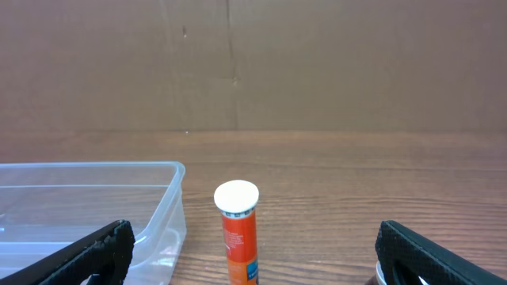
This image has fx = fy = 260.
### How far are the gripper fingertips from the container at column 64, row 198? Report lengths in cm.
37.9 cm.

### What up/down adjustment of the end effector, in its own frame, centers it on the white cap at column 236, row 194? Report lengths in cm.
Down 4.8 cm.

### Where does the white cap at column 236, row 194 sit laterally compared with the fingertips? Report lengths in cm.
Left 1.2 cm.

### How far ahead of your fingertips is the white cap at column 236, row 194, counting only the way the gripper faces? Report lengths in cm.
9.2 cm.

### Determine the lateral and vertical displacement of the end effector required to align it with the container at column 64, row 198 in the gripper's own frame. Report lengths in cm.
Left 26.7 cm, down 15.3 cm.

